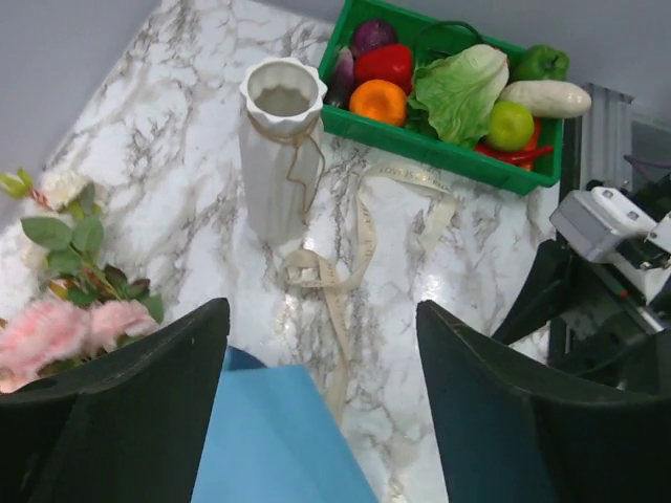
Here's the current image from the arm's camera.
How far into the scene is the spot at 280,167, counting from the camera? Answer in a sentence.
By my estimate, the spot at 280,167 is 0.376 m from the camera.
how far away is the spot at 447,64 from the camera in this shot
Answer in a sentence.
From the viewpoint of this photo, the spot at 447,64 is 0.555 m away.
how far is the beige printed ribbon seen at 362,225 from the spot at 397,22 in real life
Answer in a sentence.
From the spot at 397,22 to the beige printed ribbon seen at 362,225 it is 0.364 m.
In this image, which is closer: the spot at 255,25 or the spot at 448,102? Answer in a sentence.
Between the spot at 255,25 and the spot at 448,102, the one more in the foreground is the spot at 448,102.
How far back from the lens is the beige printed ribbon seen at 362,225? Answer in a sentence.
The distance between the lens and the beige printed ribbon seen at 362,225 is 0.559 m.
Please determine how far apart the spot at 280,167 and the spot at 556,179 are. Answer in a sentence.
The spot at 280,167 and the spot at 556,179 are 0.407 m apart.
